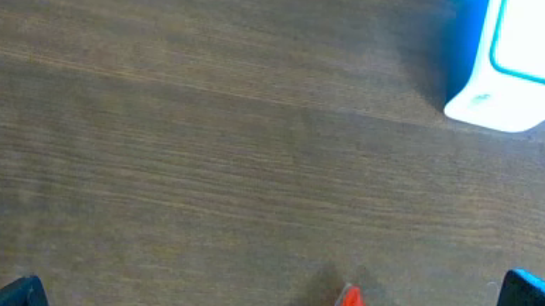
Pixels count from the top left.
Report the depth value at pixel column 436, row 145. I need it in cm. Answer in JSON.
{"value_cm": 42}
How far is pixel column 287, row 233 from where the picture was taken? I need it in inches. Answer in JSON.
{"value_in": 15}
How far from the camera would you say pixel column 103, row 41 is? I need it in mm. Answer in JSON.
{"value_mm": 391}
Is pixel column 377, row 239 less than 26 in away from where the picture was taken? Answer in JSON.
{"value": true}
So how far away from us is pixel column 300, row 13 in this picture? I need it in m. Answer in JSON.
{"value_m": 0.43}
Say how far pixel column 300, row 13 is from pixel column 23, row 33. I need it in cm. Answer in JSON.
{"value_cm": 24}
